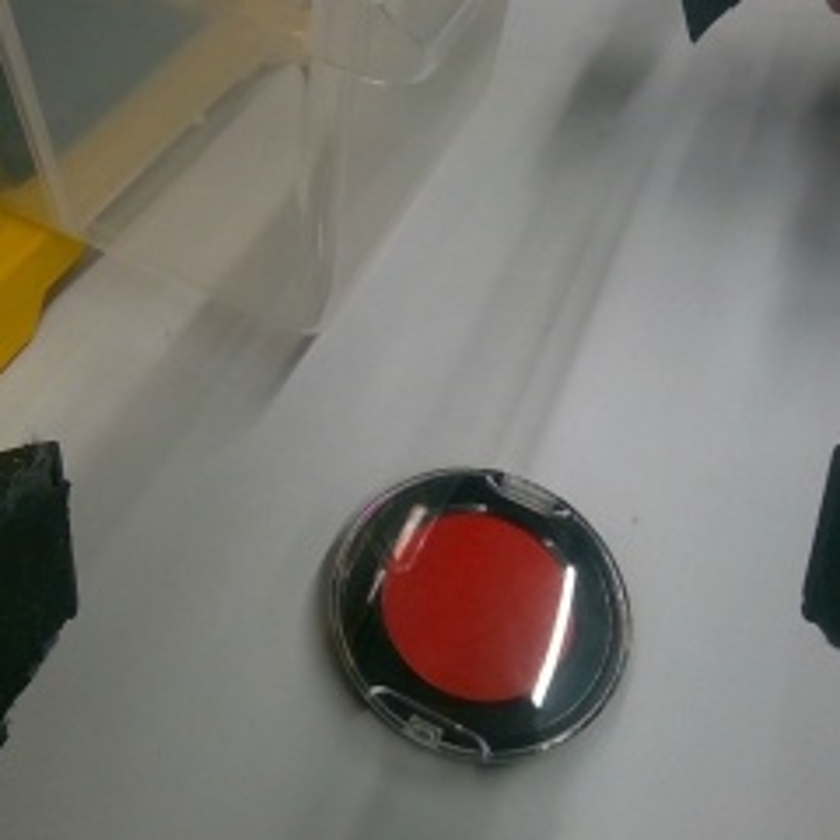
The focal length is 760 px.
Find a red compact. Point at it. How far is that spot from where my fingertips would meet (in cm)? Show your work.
Where the fingertips would meet: at (436, 470), depth ≈ 11.4 cm
Red compact: at (477, 586), depth ≈ 16.1 cm
Forward = object depth − fingertip depth = 16.1 − 11.4 = 4.7 cm
Right of the fingertips ≈ 1.3 cm
Down from the fingertips ≈ 2.8 cm
Distance = √(forward² + right² + down²) = √(4.7² + 1.3² + 2.8²) = 5.6 cm
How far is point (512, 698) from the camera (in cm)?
14.9
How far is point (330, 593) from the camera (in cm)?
15.8
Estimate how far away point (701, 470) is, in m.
0.190
